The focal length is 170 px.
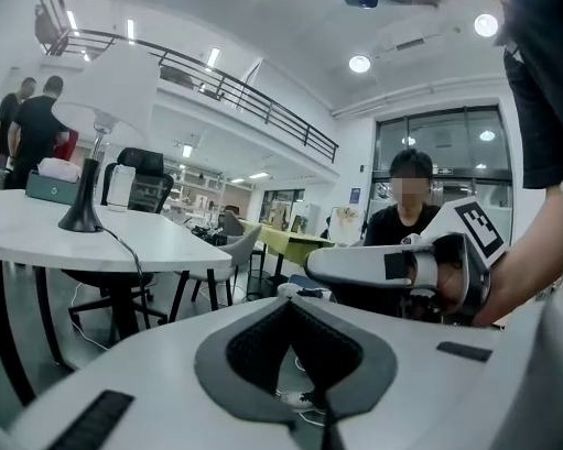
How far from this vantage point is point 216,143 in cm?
360.2

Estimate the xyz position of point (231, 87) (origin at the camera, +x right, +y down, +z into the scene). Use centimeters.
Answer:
(-107.9, -290.2, 283.9)

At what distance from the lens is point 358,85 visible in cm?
364.2

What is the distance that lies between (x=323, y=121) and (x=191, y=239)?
5.350 m

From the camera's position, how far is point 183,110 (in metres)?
2.331

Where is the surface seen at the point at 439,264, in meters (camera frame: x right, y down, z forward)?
(0.127, 0.034, 0.103)

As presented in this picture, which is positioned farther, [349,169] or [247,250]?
[349,169]

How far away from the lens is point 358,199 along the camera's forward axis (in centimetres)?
411.7

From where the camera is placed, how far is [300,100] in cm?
387.3

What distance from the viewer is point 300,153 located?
3.867 m

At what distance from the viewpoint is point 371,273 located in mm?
107

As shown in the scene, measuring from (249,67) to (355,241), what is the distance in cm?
545.5

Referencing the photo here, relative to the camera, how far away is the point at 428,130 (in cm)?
299.7

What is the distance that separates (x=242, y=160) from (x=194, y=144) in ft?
4.500

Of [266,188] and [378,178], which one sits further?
[266,188]

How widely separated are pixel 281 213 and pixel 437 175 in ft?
12.480
